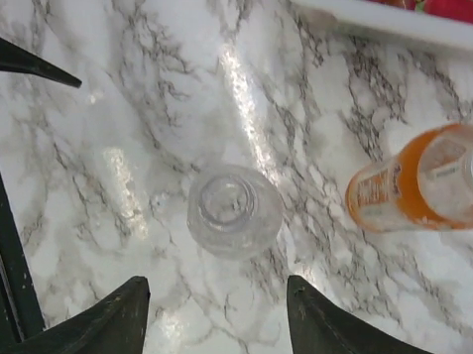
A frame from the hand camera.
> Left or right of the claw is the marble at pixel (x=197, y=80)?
Left.
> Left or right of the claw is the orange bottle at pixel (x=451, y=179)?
Right.
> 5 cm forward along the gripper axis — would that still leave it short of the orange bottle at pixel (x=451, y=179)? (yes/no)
Yes.
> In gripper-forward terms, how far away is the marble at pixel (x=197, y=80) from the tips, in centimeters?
29.7 cm.
